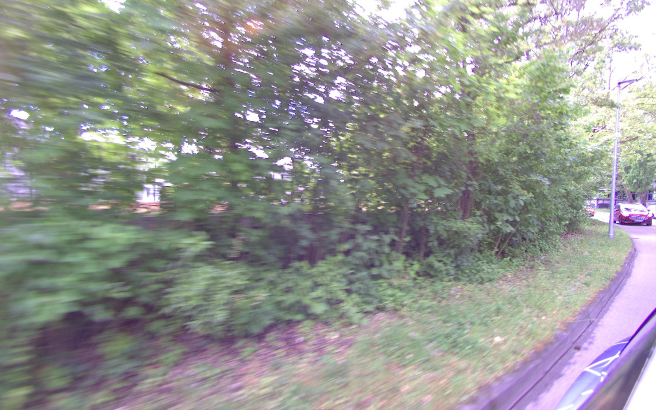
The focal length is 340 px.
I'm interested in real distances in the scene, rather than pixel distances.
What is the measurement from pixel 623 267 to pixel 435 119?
662cm

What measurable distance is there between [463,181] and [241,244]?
12.4 feet

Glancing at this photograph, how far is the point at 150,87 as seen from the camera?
2.87 meters

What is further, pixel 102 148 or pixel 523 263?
pixel 523 263

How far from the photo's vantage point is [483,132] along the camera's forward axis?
6294 mm

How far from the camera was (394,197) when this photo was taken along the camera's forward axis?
4875 mm

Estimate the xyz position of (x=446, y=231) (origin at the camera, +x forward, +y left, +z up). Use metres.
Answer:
(5.51, -1.99, -0.47)

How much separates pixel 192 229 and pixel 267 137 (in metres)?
1.07

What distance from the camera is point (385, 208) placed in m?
6.16

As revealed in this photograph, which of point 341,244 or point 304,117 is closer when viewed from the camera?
point 304,117

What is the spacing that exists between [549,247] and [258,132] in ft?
32.7

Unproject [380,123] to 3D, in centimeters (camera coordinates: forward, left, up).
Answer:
(368, -62, 81)

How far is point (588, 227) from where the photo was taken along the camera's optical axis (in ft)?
58.4

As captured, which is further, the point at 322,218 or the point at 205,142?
the point at 322,218

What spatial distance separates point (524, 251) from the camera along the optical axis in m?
8.33

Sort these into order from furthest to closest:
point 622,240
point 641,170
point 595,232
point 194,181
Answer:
point 641,170, point 595,232, point 622,240, point 194,181

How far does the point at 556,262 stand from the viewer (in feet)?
24.8

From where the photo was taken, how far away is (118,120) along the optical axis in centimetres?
242

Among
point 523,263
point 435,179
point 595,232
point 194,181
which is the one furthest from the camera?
point 595,232

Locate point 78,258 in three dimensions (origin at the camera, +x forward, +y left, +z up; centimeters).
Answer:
(327, 236, -53)

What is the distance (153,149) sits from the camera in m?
3.59

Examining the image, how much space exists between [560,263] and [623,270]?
48.4 inches

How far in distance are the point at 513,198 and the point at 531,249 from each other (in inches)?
108
